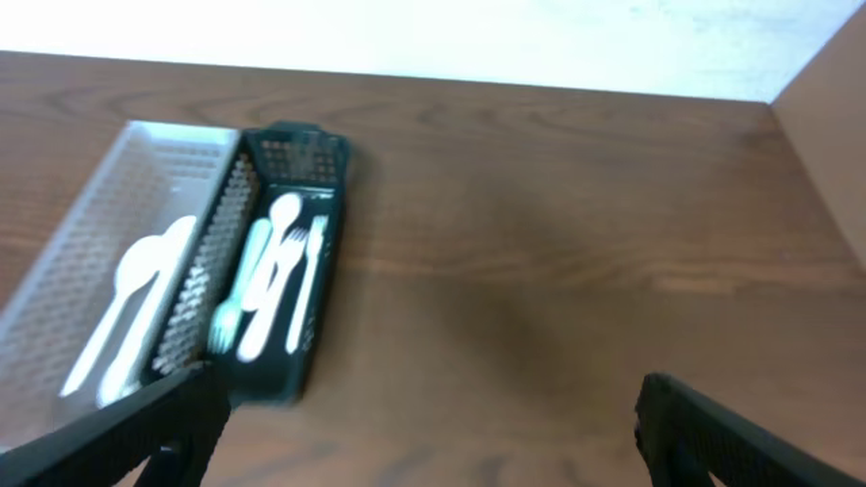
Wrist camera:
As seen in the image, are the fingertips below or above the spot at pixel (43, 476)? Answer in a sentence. The fingertips appear above the spot at pixel (43, 476) in the image.
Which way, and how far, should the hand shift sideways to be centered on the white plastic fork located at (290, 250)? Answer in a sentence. Compared with the fingertips, the white plastic fork located at (290, 250) sits off to the side by 16 cm left.
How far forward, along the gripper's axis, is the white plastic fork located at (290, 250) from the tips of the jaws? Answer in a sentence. Measured along the approach axis, the fingertips are short of the white plastic fork located at (290, 250) by 37 cm.
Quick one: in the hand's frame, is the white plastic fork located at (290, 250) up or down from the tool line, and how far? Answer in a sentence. The gripper's vertical error to the white plastic fork located at (290, 250), expressed in its own frame, is 14 cm down.
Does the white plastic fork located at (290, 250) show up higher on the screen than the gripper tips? Yes.
